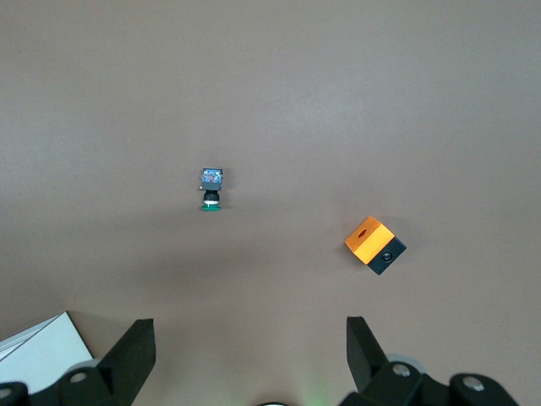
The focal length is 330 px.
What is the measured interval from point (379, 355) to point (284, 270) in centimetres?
55.2

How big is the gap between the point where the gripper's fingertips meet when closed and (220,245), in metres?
0.498

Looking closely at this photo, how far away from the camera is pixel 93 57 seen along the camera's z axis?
595 millimetres

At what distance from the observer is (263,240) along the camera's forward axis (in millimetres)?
650

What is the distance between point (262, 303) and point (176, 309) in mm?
179

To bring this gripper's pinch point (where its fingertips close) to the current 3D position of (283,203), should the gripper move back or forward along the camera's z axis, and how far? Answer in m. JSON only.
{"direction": "forward", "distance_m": 0.474}

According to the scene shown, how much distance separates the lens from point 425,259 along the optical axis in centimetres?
65.5

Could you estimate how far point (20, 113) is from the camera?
2.008 ft

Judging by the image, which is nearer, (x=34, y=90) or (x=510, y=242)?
(x=34, y=90)

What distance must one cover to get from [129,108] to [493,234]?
748mm

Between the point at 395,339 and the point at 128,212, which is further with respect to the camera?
the point at 395,339

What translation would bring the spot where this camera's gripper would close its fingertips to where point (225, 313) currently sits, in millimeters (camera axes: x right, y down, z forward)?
(-87, 166, 512)

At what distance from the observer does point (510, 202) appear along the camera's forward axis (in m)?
0.635

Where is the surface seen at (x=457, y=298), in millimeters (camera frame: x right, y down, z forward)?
(382, 193, 668)

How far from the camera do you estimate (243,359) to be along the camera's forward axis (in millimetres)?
693

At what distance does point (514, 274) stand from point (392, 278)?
249 mm

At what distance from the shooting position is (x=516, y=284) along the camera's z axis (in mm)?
662

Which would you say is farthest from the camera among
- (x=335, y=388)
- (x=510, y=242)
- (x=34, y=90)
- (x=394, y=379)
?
(x=335, y=388)

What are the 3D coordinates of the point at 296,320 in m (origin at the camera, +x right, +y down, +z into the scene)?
(0.050, 0.240, 0.678)

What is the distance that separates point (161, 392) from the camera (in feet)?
2.319

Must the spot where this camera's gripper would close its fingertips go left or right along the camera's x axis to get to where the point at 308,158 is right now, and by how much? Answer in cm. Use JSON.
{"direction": "right", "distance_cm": 7.9}

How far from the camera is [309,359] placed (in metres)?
0.693

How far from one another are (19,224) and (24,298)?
0.513 ft

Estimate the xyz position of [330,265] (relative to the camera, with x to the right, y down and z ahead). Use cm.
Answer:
(11.6, 12.2, 65.8)

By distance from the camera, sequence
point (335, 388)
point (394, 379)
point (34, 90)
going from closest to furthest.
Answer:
point (394, 379), point (34, 90), point (335, 388)

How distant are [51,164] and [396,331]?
769 mm
